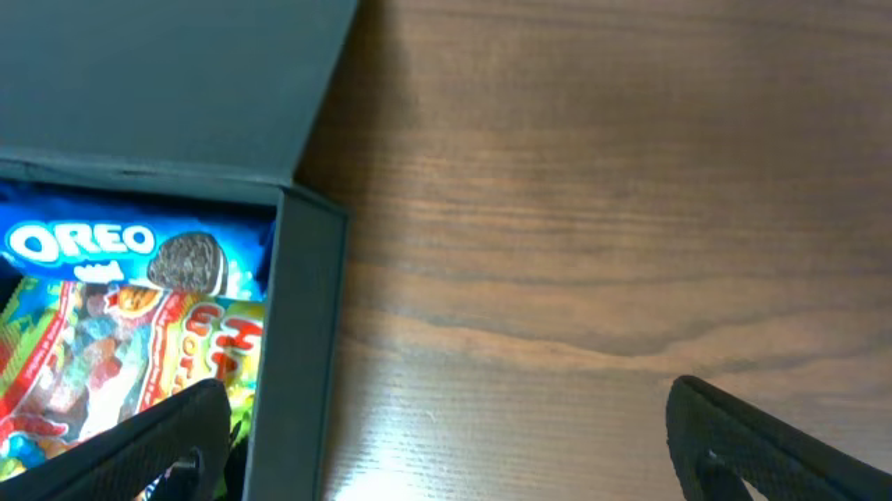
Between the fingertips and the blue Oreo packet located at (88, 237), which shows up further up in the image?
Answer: the blue Oreo packet located at (88, 237)
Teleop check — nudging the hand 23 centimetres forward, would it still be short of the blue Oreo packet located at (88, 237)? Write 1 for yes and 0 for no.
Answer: 0
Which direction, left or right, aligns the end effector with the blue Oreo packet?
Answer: left
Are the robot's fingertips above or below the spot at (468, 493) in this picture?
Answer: above
